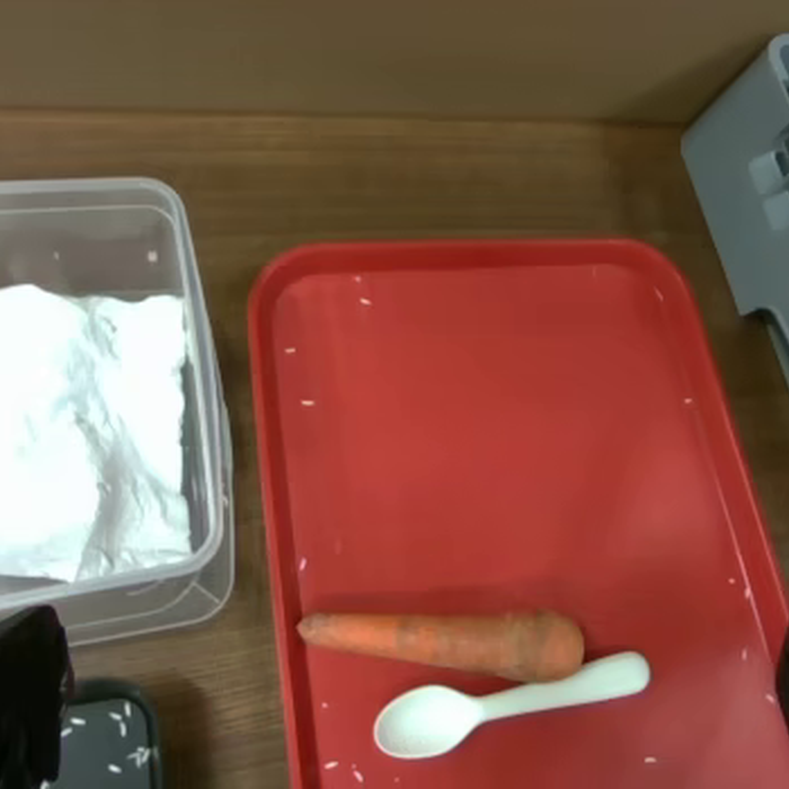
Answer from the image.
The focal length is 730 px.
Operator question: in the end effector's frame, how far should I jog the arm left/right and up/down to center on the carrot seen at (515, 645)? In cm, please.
Right: 4.3 centimeters / down: 20.8 centimeters
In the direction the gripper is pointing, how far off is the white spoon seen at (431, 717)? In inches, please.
7.4 inches
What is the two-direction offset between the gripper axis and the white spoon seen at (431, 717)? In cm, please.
Right: 0.1 centimeters / down: 24.2 centimeters
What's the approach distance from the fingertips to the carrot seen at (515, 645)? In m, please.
0.203 meters
